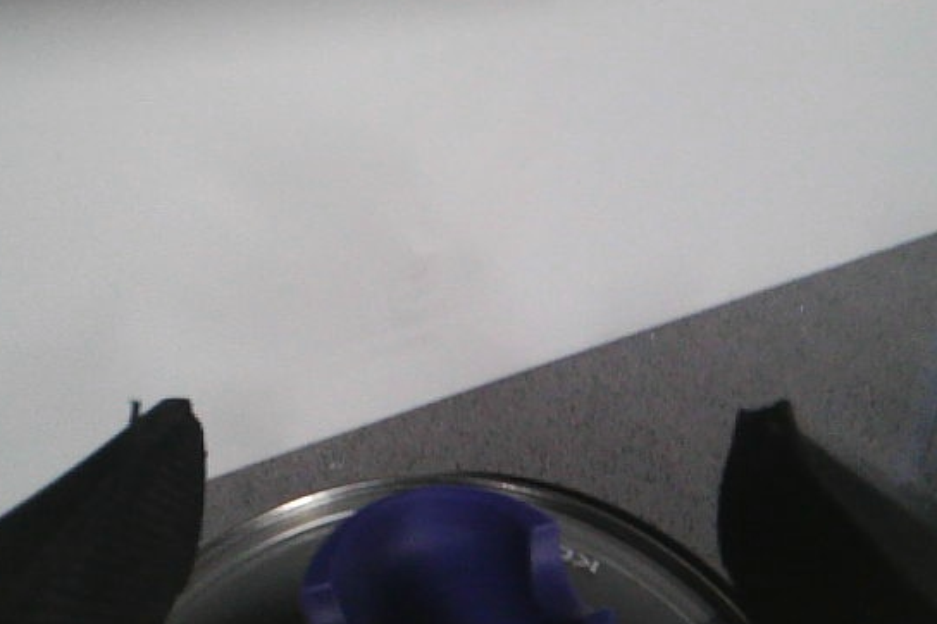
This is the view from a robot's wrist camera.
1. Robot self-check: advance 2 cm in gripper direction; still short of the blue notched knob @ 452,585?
Yes.
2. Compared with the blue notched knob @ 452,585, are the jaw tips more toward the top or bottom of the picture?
Top.
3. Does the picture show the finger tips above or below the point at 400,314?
Below.
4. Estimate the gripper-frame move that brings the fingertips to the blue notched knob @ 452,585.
0.3 cm to the left, 6.1 cm down, 4.3 cm forward.
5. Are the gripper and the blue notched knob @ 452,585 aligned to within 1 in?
No.
